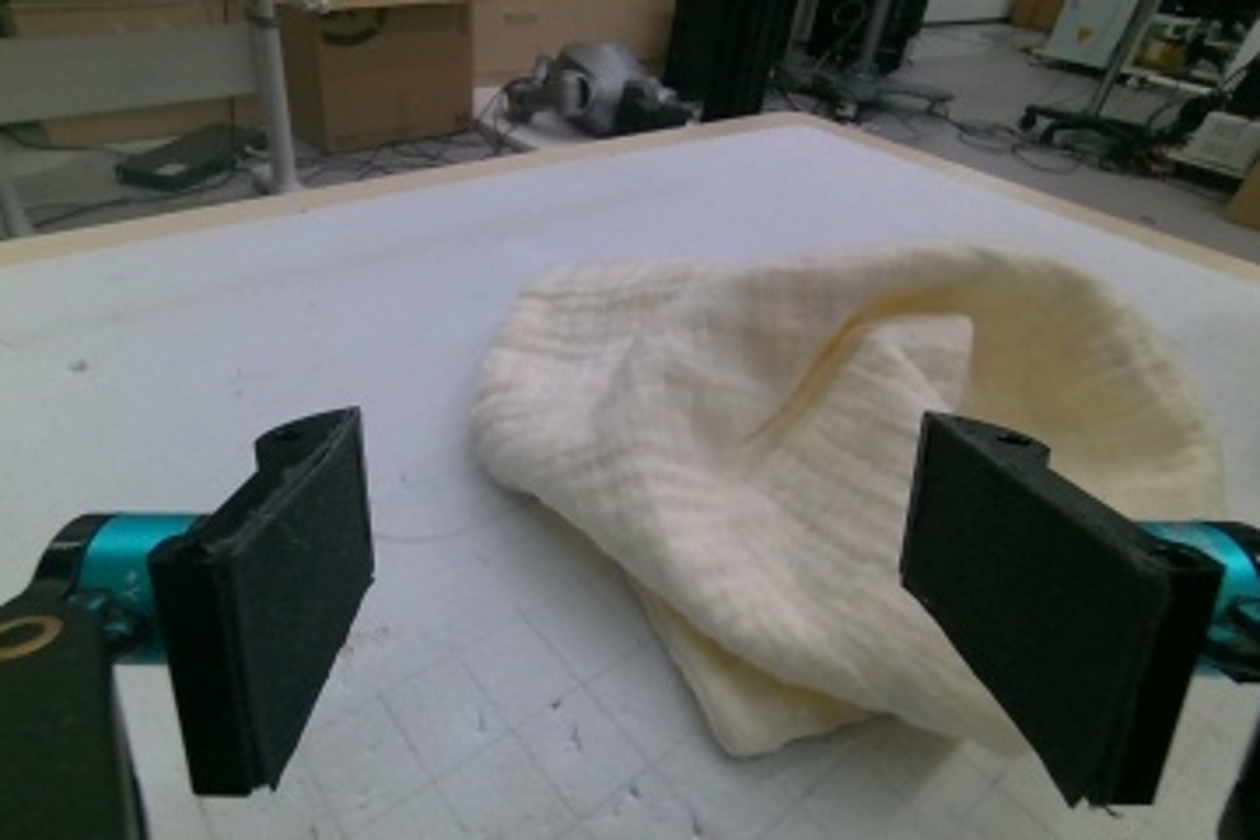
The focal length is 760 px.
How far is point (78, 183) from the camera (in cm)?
195.8
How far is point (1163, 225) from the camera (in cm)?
236.0
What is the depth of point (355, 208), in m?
0.38
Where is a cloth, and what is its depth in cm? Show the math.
Pixel: (705, 393)
Opposite edges: (842, 258), (854, 720)
Span in the image = √((854 − 842)² + (720 − 258)²) = 462 px
Physical span ≈ 11.5 cm
Depth = focal length × physical span ÷ span in the image = 760 × 11.5 ÷ 462 = 18.9 cm
